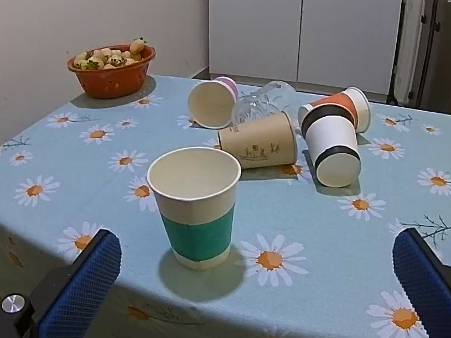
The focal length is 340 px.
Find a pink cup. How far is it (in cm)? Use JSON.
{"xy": [210, 103], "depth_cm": 51.3}
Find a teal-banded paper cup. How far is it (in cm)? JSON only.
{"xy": [196, 208], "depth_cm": 24.3}
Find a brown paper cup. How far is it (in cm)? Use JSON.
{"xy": [259, 142], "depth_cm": 39.9}
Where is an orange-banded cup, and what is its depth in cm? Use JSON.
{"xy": [351, 102], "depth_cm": 47.8}
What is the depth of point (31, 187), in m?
0.372
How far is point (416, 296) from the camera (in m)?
0.088
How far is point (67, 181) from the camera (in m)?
0.390
